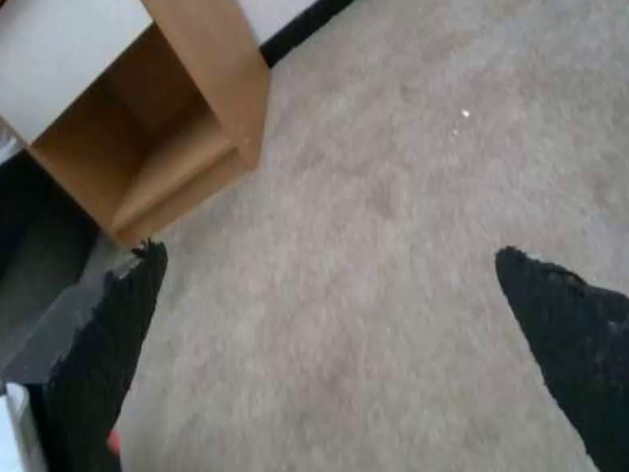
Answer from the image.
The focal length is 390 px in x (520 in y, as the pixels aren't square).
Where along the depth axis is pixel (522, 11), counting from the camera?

About 59.8cm.

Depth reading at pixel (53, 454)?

About 6.9cm.

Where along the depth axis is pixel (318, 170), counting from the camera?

About 68.3cm.

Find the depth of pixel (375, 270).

About 50.5cm.

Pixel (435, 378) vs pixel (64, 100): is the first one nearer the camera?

Yes.

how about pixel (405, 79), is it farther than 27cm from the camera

Yes.

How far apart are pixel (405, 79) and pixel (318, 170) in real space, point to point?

About 18.3cm.

